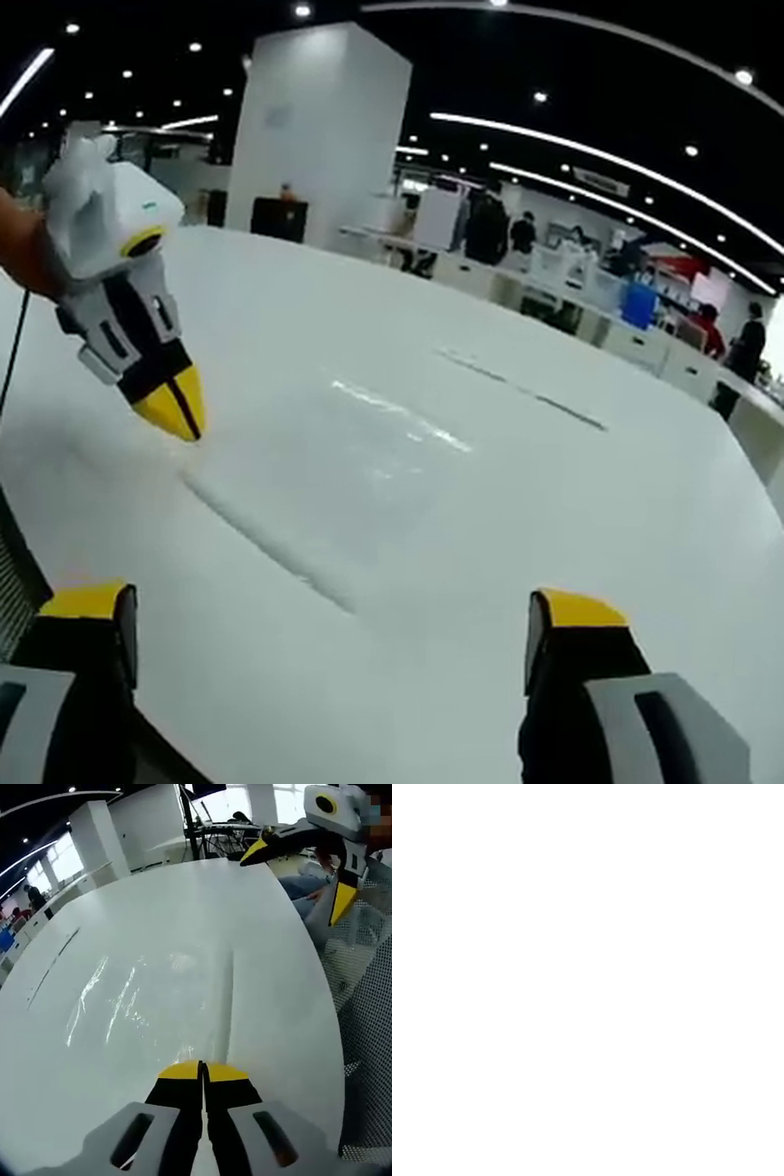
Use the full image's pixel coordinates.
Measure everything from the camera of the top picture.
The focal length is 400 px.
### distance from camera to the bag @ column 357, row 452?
Approximately 34 cm.

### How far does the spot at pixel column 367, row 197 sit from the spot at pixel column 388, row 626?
314 cm

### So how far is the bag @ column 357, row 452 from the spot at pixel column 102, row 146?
My estimate is 30 cm.

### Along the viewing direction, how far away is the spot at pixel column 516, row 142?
Looks like 425 cm.

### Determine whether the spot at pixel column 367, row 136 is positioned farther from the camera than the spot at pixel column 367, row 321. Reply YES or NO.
YES

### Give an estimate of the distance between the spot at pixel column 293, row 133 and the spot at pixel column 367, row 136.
My estimate is 60 cm.

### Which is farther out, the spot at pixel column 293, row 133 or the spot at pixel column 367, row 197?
Farther: the spot at pixel column 367, row 197

